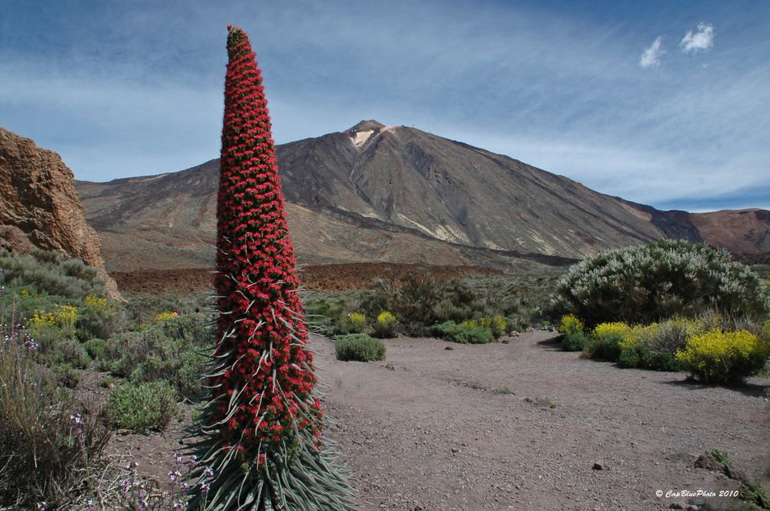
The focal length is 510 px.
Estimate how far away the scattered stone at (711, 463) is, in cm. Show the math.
Opposite edges: (695, 460), (724, 467)
Physical size ≈ 23.2 cm
Size in the image = sqrt((724 - 695)^2 + (467 - 460)^2) = 30 px
Distance from the camera = focal length * physical size / size in the image = 510 * 23.2 / 30 = 394.4 cm
